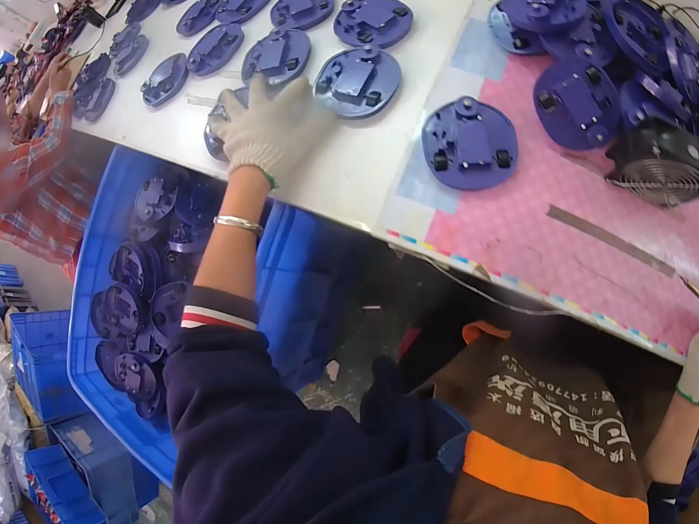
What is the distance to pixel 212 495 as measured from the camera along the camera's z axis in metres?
0.153

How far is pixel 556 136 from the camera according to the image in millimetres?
302

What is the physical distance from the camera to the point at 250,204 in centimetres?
34.2

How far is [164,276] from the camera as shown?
1.870 ft

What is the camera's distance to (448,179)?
0.342 meters

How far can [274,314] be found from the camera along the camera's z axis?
0.509 metres

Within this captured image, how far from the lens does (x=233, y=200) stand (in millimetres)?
343

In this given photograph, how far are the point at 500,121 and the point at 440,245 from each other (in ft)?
0.525

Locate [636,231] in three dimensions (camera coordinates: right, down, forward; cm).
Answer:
(33.8, -3.9, 28.2)

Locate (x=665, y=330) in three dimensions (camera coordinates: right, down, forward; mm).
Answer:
(390, 84, 263)

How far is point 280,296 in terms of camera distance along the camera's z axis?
51.6cm

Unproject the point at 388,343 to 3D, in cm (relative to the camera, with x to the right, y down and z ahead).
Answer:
(12.6, 26.6, 105.2)

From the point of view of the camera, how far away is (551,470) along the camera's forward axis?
184 millimetres
